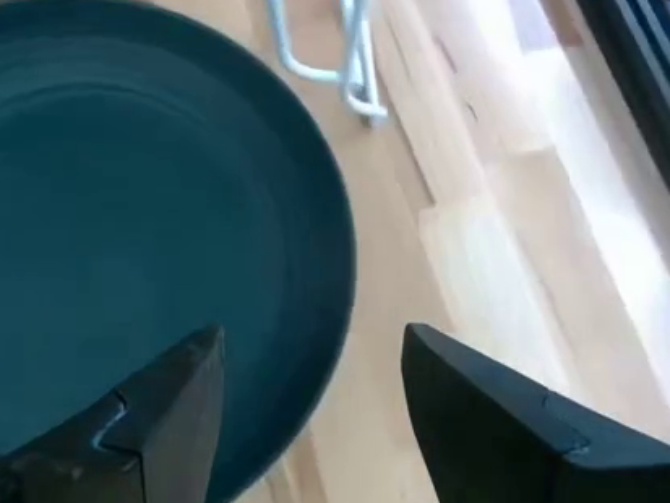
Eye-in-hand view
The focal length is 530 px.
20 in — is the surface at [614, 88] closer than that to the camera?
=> yep
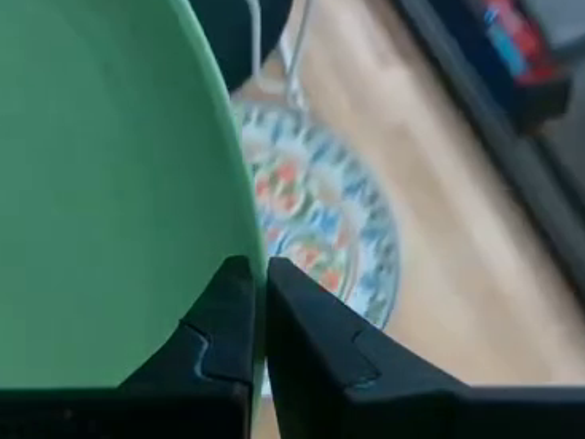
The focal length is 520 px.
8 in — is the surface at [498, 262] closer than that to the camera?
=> nope
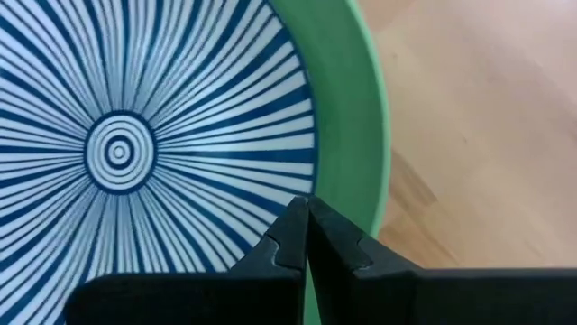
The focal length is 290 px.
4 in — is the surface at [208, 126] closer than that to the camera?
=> nope
